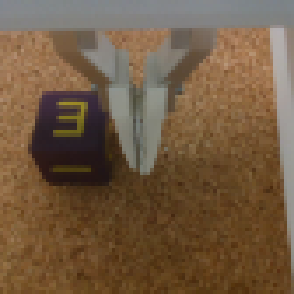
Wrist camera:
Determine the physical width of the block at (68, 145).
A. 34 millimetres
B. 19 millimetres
A
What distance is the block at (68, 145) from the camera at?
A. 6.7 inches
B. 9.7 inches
A
